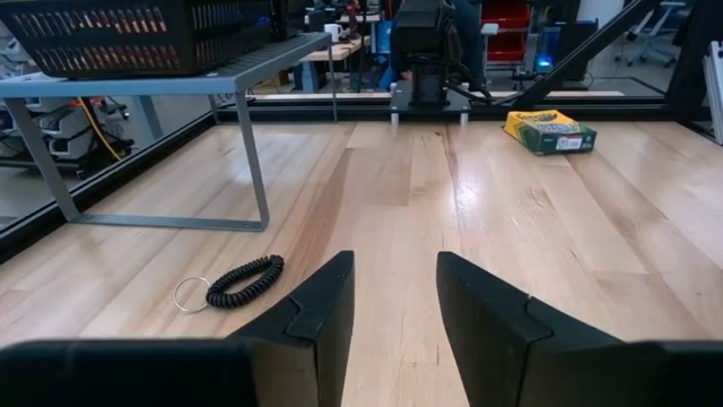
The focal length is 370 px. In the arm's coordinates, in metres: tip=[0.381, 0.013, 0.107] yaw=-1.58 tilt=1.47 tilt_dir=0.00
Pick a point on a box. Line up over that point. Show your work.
Box: pixel (546, 130)
Going straight down, the gripper lands: below the picture
Offset right in the picture: about 0.211 m
Offset up in the picture: about 0.358 m
Picture right, in the arm's axes = (cos(yaw), sin(yaw)) = (cos(-1.58), sin(-1.58)) = (-0.009, -1.000)
Picture up, in the arm's axes = (-sin(yaw), cos(yaw)) = (1.000, -0.009)
Move = offset right * picture right + offset up * picture up = 0.211 * (-0.009, -1.000) + 0.358 * (1.000, -0.009) = (0.356, -0.214) m
Target = tip + move = (0.381, 0.013) + (0.356, -0.214) = (0.737, -0.201) m
Distance to move = sqrt(0.356^2 + (-0.214)^2) = 0.415 m
Lined up before moving (within 0.02 m)? 0.415 >= 0.02, so no
